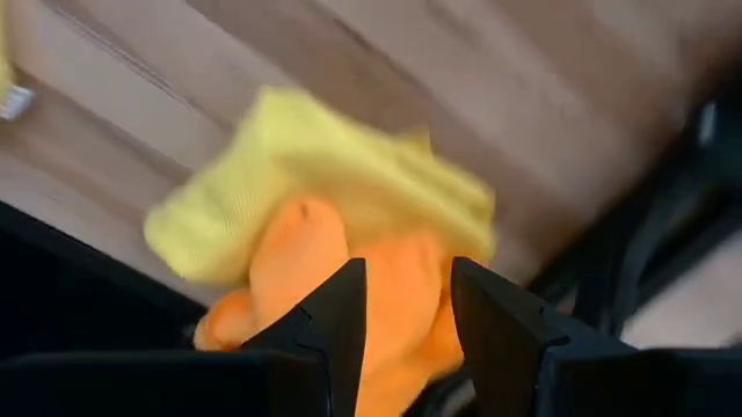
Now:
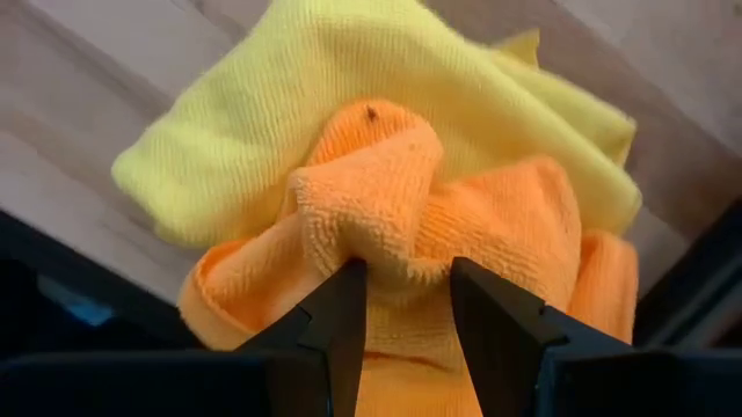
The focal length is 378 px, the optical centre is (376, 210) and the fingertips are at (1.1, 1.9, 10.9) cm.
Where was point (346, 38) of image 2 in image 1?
[290, 158]
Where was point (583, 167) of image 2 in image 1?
[454, 231]
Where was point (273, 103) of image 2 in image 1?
[243, 201]
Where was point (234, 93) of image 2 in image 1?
[220, 193]
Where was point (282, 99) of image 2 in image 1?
[248, 198]
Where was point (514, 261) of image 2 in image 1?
[394, 313]
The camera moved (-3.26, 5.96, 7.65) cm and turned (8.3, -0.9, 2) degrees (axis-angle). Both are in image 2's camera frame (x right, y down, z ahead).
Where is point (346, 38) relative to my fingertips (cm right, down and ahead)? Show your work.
Same point in image 1: (290, 158)
Lens distortion: small
Without the rotation = (290, 158) rotated by (-8.3, 0.9, -2) degrees = (296, 216)
Shift in y = 216 − 38 = 178 px
Pixels from centre = 216 − 210 = 6 px
Depth = (focal length × move down − pixels from centre × move ahead) / shift = (378 × 5.96 − 6 × 7.65) / 178 = (2252.88 − 45.9) / 178 = 2206.98 / 178 = 12.4 cm
Right of the camera = (x − centre x) × depth / focal length = (346 − 376) × 12.4 / 378 = -1.0 cm
Down from the camera = (y − centre y) × depth / focal length = (38 − 210) × 12.4 / 378 = -5.6 cm
Offset = (right, down, depth) − fingertips = (-1.0, -5.6, 12.4) − (1.1, 1.9, 10.9) = (-2.1, -7.5, 1.5) cm
Would closing now pinch that exact spot? no
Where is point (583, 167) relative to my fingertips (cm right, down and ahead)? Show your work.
Same point in image 1: (454, 231)
Lens distortion: small
Without the rotation = (454, 231) rotated by (-8.3, 0.9, -2) degrees = (463, 284)
Shift in x = 463 − 583 = -120 px
Pixels from centre = 463 − 376 = 87 px
Depth = (focal length × move right − pixels from centre × move ahead) / shift = (378 × (-3.26) − 87 × 7.65) / (-120) = (-1232.28 − 665.55) / (-120) = -1897.83 / (-120) = 15.8 cm
Right of the camera = (x − centre x) × depth / focal length = (583 − 376) × 15.8 / 378 = 8.7 cm
Down from the camera = (y − centre y) × depth / focal length = (167 − 210) × 15.8 / 378 = -1.8 cm
Offset = (right, down, depth) − fingertips = (8.7, -1.8, 15.8) − (1.1, 1.9, 10.9) = (7.6, -3.7, 4.9) cm
Would closing now pinch that exact spot? no
